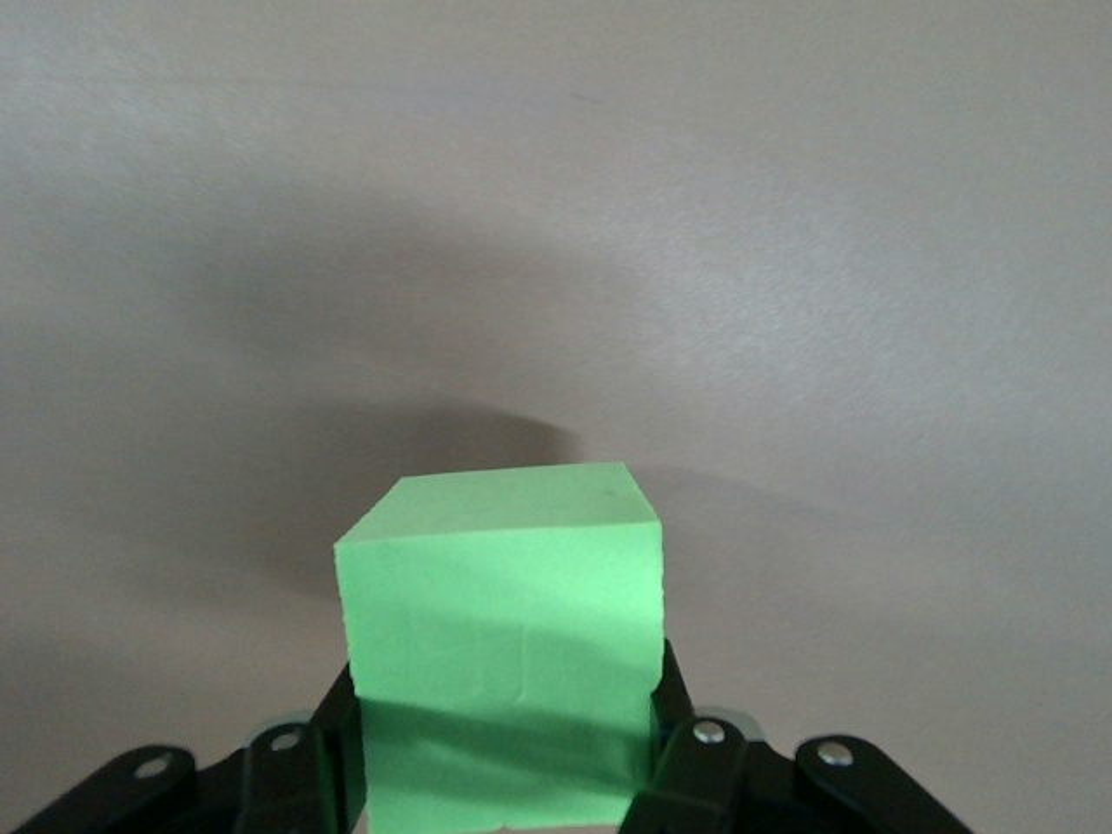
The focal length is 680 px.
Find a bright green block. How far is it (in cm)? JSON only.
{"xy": [504, 591], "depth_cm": 11.9}
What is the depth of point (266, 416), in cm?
22.0
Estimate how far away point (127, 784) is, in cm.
9.9
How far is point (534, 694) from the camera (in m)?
0.121
